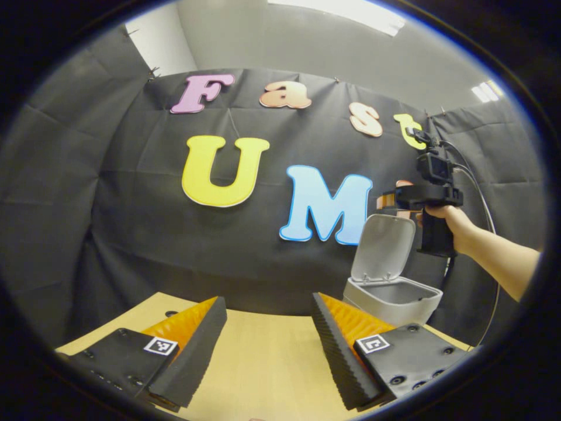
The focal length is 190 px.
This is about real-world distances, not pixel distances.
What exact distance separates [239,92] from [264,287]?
3.568 ft

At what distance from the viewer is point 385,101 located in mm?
948

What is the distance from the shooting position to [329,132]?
2.710ft

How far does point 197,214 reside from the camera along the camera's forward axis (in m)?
0.69

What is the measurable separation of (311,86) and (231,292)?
1.28 metres

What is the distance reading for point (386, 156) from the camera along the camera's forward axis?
0.86 metres

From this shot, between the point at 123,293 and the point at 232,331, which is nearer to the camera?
the point at 232,331

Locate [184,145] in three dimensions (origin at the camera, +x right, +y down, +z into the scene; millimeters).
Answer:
(-424, -339, 717)

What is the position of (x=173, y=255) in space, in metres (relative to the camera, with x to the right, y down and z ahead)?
(-0.436, 0.210, 0.658)

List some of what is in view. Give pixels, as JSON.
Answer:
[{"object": "garbage bin", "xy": [392, 298]}, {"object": "worktop", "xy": [255, 363]}]

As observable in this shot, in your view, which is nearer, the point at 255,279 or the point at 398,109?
the point at 255,279

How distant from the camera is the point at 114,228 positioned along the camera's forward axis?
610 mm

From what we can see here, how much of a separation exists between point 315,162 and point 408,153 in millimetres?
650

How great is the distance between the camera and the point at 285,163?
0.77 m

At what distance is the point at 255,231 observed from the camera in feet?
2.36

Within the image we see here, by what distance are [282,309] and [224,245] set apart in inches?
15.70

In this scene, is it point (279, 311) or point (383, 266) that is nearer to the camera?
point (383, 266)

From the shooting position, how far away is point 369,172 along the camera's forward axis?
82.2 cm
